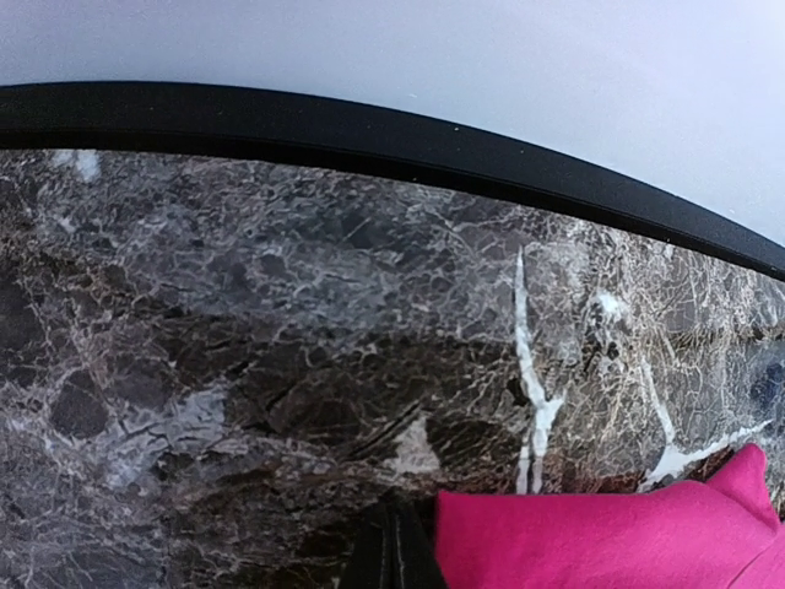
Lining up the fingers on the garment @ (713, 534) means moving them 12 cm right and 3 cm down.
